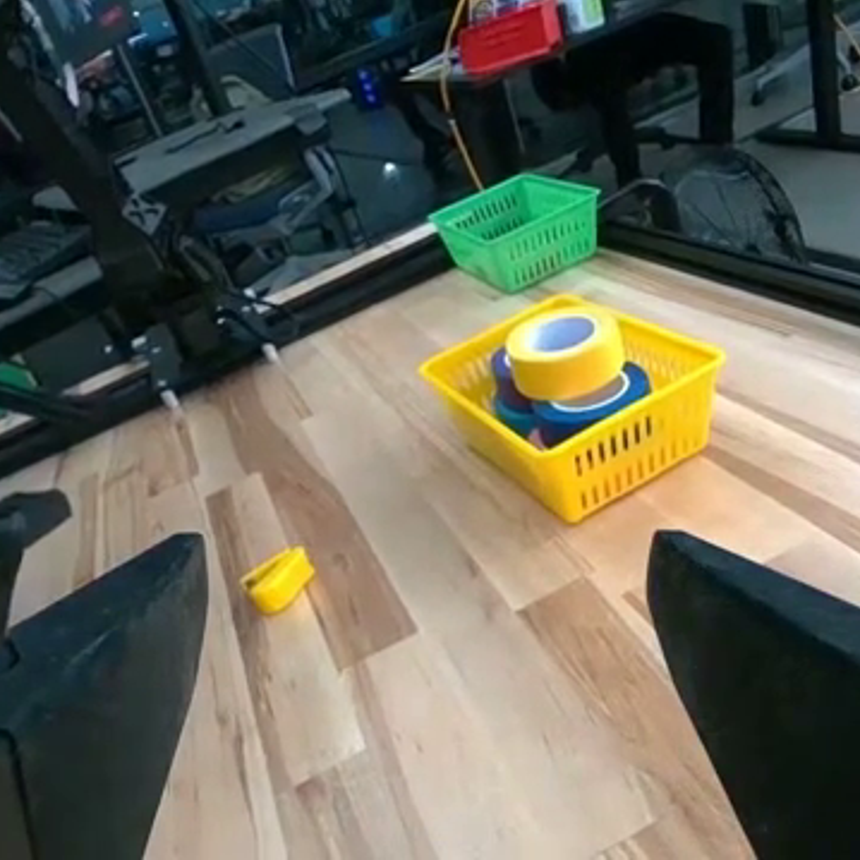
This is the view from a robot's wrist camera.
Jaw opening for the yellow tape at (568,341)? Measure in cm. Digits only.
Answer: 5.8
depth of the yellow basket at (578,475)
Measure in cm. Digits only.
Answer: 38.3
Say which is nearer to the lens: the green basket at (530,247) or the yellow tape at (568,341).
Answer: yellow tape
